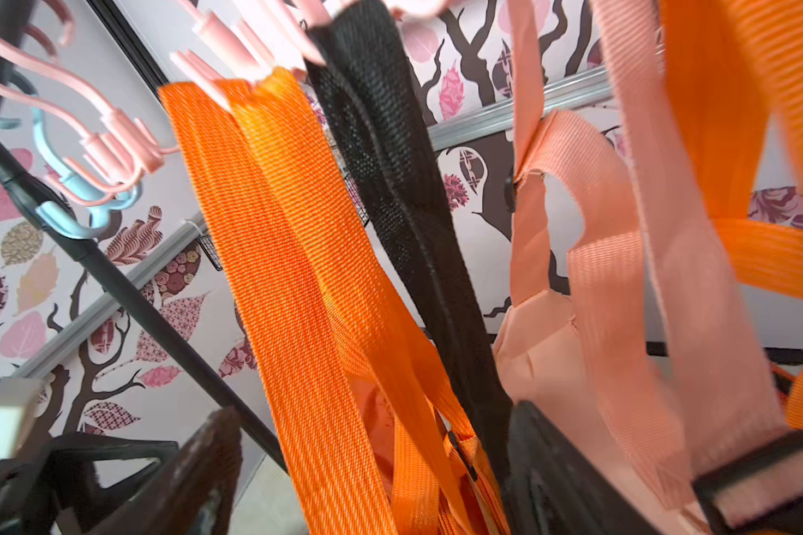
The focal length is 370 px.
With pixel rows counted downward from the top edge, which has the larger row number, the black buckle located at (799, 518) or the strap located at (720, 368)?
The black buckle
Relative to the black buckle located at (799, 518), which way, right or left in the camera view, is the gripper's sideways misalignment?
Left
